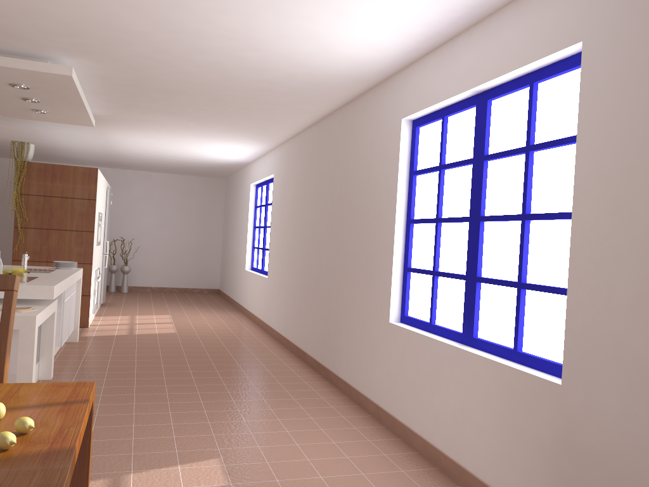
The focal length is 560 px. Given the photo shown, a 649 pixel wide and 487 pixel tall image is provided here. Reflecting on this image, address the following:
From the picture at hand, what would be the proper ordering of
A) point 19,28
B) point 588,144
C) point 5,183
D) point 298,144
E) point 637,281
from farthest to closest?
point 5,183 > point 298,144 > point 19,28 > point 588,144 > point 637,281

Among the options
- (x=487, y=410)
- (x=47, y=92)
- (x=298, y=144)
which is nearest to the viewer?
(x=487, y=410)

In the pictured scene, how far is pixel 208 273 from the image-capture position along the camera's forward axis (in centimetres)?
1213

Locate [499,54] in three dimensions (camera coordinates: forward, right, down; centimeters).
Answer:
(289, 90, -97)

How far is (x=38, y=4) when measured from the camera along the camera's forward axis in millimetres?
3214

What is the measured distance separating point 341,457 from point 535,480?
118 cm

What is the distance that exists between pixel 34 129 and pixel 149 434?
5.53m

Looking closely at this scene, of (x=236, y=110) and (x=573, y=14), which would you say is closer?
(x=573, y=14)

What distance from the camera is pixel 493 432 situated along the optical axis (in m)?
2.75

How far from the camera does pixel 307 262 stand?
594 centimetres

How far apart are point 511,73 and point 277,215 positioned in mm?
4869

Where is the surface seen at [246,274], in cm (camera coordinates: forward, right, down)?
(923, -127, 50)

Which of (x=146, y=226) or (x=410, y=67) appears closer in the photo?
(x=410, y=67)

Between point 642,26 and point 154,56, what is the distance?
10.3 ft

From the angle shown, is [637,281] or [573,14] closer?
[637,281]

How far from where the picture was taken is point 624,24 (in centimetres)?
213

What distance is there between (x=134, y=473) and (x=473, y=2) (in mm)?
2953

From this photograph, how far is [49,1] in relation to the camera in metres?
3.16

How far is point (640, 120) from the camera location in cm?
204

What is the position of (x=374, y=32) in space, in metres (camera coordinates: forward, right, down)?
(3.32, 0.30, -1.25)

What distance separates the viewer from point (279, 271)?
23.3 ft

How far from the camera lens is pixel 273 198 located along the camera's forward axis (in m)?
7.67

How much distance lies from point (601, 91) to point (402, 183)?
1.83 metres
